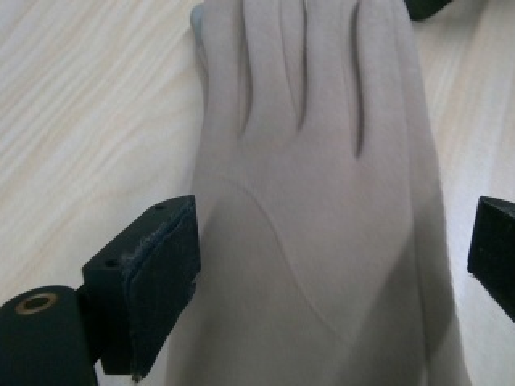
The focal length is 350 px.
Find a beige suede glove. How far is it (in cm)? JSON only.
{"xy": [322, 306], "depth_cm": 11.1}
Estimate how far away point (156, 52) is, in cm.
17.0
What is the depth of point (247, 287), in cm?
11.4
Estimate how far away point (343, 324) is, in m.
0.108
